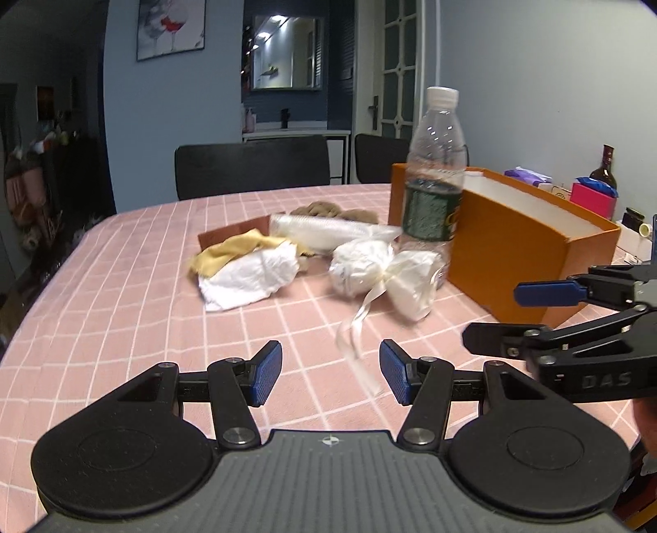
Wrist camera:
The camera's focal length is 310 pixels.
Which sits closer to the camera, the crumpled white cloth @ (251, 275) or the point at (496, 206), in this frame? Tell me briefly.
Pretty sure it's the point at (496, 206).
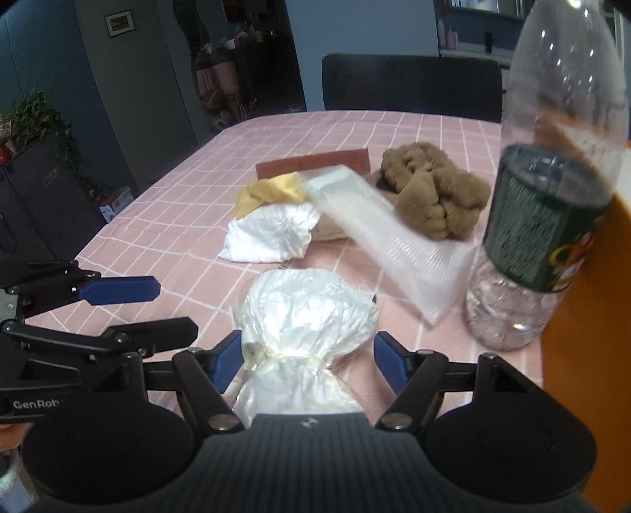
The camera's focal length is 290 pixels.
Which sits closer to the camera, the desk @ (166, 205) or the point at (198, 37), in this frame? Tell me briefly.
Pretty sure it's the desk @ (166, 205).
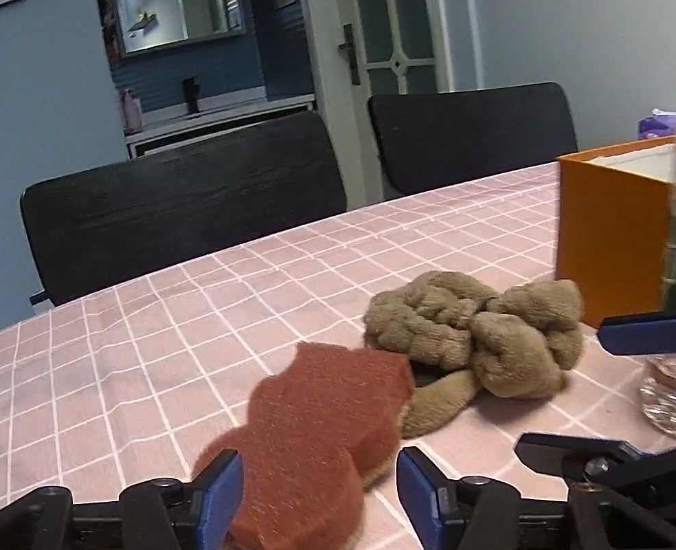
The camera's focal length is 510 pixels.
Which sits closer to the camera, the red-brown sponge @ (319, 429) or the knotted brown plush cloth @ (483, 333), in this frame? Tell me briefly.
Pretty sure it's the red-brown sponge.
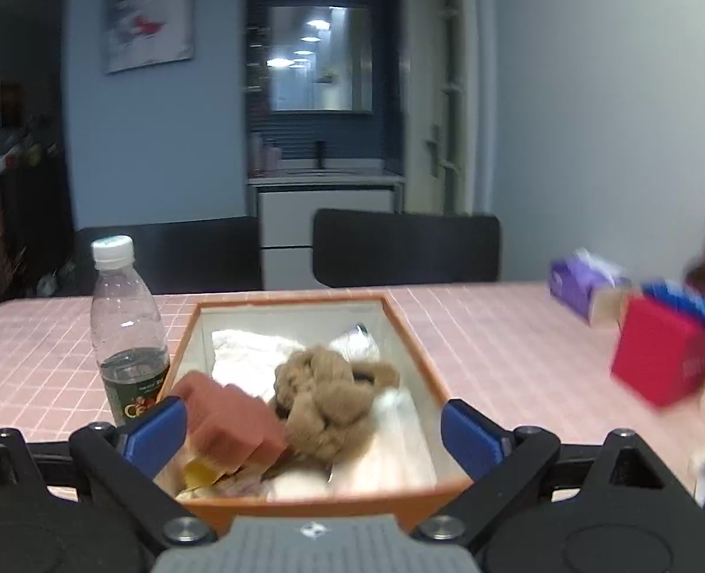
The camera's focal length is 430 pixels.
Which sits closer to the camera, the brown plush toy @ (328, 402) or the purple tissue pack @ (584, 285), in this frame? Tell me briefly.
Pretty sure it's the brown plush toy.
